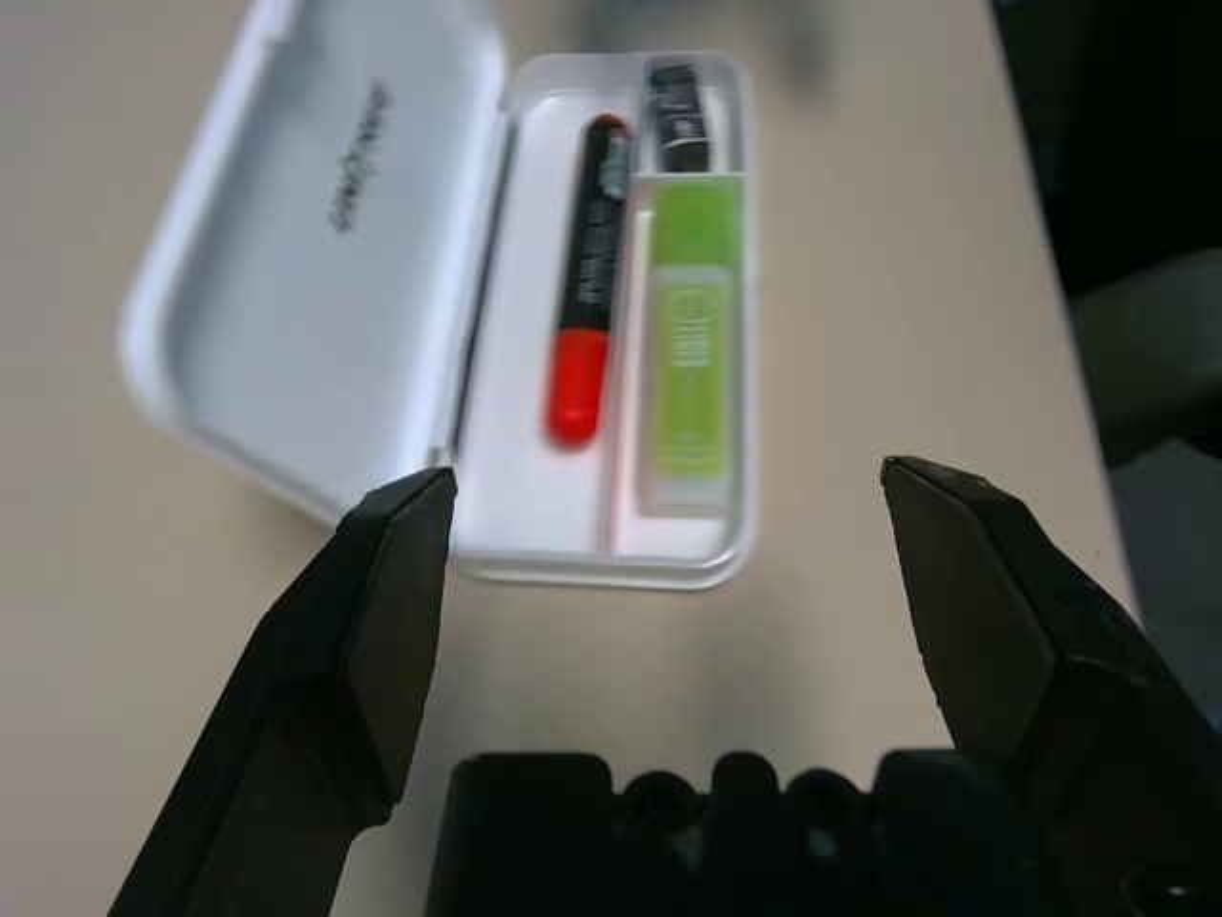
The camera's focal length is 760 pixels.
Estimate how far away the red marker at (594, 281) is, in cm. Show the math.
Physical size ≈ 1.5 cm
Edges: (566, 277), (613, 284)
Size in the image = √((613 - 566)² + (284 - 277)²) = 48 px
Depth = focal length × physical size / size in the image = 760 × 1.5 / 48 = 23.8 cm
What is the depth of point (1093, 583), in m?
0.08
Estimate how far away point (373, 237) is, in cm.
20.2
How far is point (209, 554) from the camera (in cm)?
20.8
